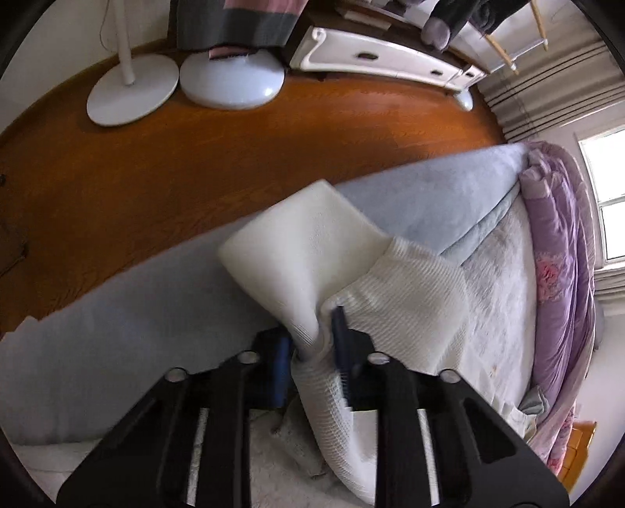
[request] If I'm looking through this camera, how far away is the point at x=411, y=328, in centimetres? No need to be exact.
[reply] 12 cm
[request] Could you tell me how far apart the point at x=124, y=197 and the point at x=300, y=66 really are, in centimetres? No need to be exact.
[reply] 69 cm
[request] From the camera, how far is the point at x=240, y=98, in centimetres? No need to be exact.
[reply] 63 cm
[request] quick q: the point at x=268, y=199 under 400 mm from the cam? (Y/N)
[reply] N
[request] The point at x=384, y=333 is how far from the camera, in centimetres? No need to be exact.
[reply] 12 cm
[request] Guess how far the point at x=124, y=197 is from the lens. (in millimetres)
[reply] 513 mm
